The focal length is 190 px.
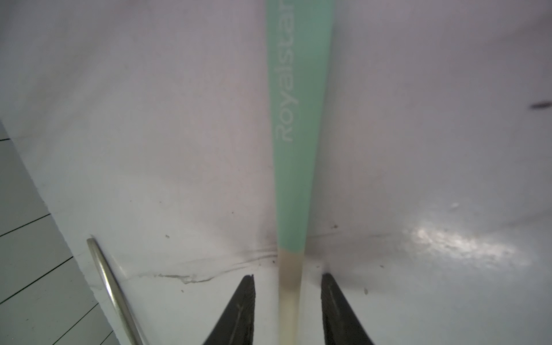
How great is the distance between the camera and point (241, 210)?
92 millimetres

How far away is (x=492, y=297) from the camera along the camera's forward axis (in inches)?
2.82

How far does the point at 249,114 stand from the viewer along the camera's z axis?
0.072 metres

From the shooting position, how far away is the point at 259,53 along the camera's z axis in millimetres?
63

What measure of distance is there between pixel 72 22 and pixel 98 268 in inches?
6.81

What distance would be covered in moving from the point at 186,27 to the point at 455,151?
95 mm

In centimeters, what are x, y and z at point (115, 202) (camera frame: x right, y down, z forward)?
(-10.8, 1.7, 12.2)

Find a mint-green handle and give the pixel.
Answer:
(299, 119)

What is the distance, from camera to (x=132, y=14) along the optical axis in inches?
2.81

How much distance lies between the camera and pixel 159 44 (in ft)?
0.238

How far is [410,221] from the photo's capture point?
7.0cm

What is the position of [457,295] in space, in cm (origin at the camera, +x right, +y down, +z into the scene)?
(6.7, 4.5, 7.6)

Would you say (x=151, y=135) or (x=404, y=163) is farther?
(x=151, y=135)

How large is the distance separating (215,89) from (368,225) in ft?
0.251

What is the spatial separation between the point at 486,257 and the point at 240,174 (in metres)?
0.095

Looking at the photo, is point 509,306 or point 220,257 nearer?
point 509,306

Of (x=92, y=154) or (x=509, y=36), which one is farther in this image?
(x=92, y=154)

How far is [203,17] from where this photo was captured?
0.064 meters
